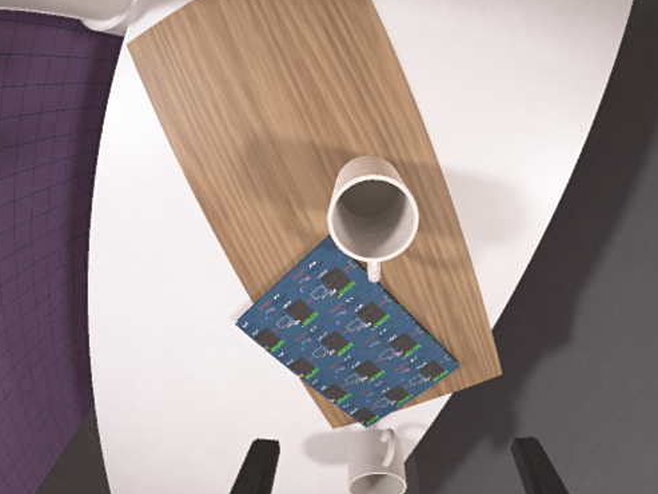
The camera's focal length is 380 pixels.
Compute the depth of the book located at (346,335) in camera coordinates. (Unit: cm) 43.9
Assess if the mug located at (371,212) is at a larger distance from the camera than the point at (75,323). no
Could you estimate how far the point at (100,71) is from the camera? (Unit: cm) 56.1
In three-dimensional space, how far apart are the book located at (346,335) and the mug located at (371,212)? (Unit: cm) 14.8
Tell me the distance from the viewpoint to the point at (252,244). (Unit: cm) 41.8
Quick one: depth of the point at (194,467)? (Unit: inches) 22.7
